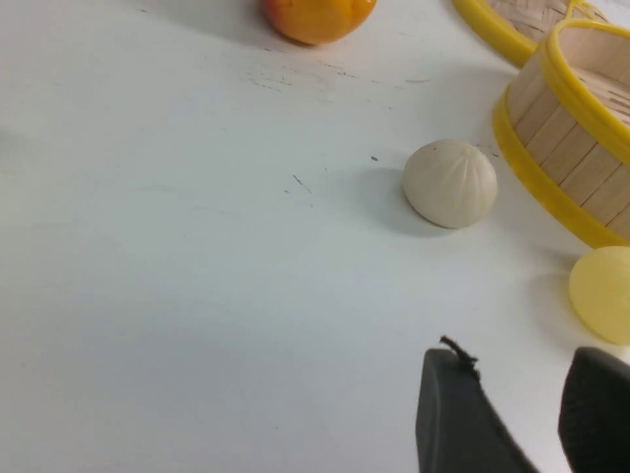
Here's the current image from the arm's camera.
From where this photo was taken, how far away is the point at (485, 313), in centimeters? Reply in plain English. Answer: The point at (485, 313) appears at a camera distance of 30.0 cm.
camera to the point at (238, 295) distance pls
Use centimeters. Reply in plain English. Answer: The camera sees the point at (238, 295) at a depth of 24.7 cm.
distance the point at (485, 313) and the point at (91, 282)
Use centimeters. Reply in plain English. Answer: The real-world distance between the point at (485, 313) and the point at (91, 282) is approximately 18.8 cm.
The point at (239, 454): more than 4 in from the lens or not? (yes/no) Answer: yes
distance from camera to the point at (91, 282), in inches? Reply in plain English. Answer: Looking through the camera, the point at (91, 282) is about 8.8 in away.
